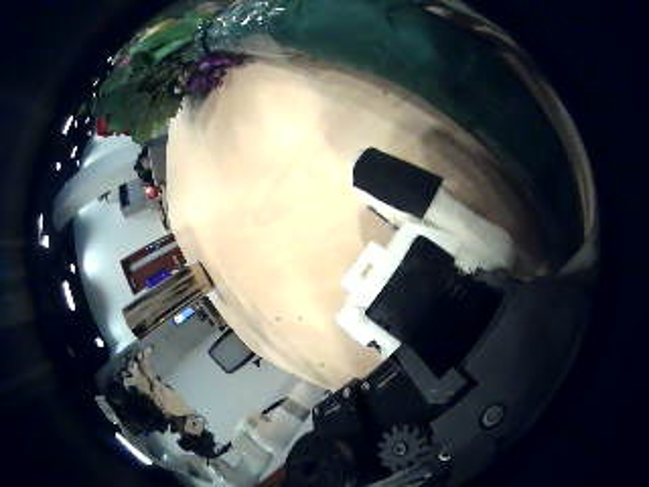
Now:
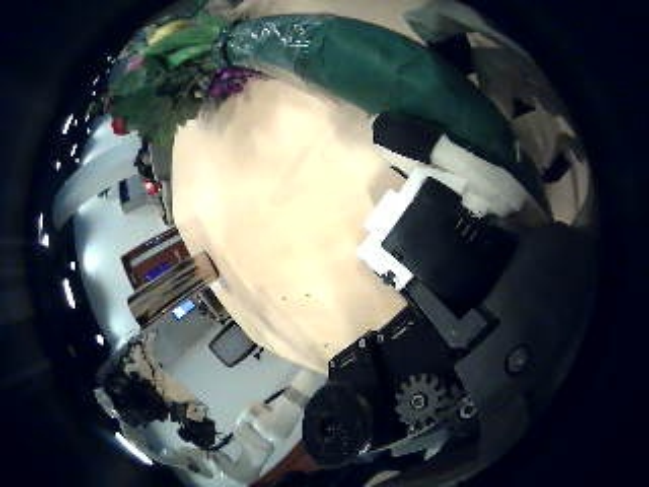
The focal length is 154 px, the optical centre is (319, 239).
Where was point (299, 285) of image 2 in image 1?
[291, 304]
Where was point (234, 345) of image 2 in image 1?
[233, 352]
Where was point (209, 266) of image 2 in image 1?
[205, 277]
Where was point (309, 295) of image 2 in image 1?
[301, 317]
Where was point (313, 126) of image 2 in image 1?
[300, 130]
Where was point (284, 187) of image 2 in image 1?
[271, 201]
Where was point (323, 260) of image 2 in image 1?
[315, 283]
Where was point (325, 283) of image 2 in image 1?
[318, 306]
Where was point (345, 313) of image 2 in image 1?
[341, 337]
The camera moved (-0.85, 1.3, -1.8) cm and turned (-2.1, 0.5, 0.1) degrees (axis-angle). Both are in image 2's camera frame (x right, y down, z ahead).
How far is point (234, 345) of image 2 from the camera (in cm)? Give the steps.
Match in image 1: (233, 352)
Lens distortion: too large to triangulate
Depth ≈ 147.4 cm
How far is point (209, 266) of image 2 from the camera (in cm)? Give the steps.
Match in image 1: (205, 277)
Lens distortion: too large to triangulate
Depth ≈ 37.9 cm
